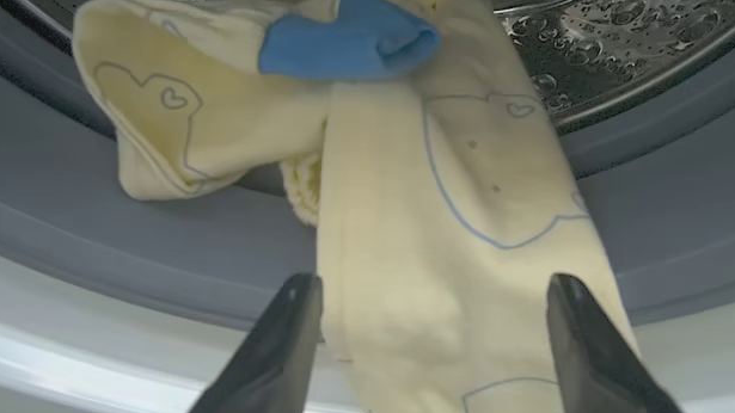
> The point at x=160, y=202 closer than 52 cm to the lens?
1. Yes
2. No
1
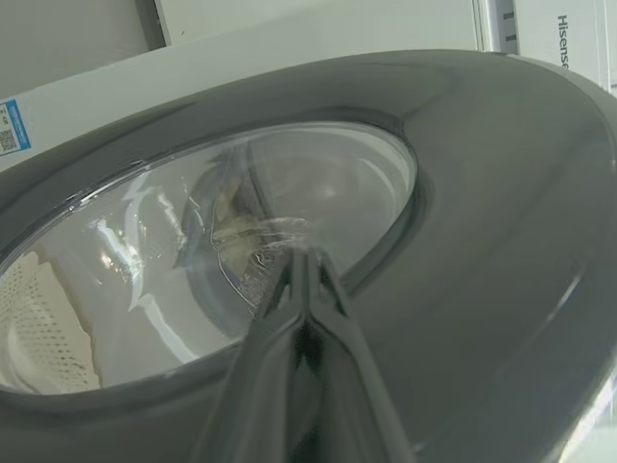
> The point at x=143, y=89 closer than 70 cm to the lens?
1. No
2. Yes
2
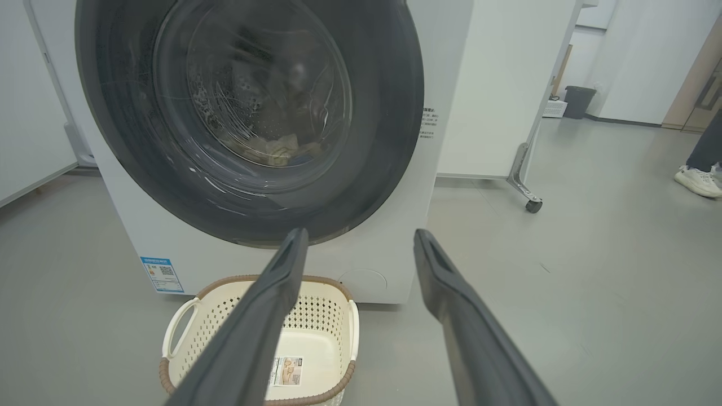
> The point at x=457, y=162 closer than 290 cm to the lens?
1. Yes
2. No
1
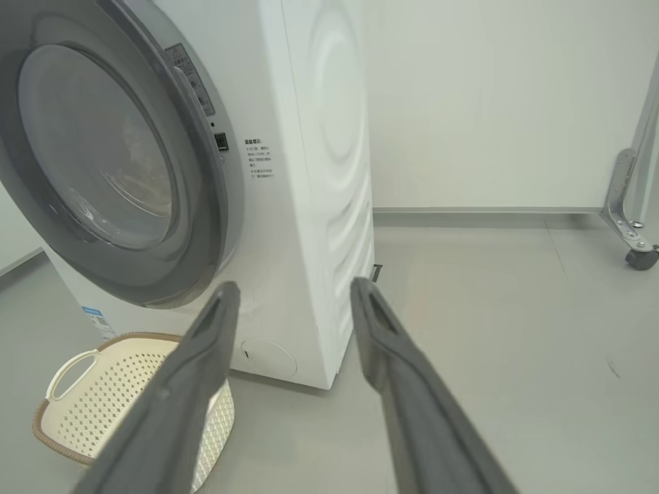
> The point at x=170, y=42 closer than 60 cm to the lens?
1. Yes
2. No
1
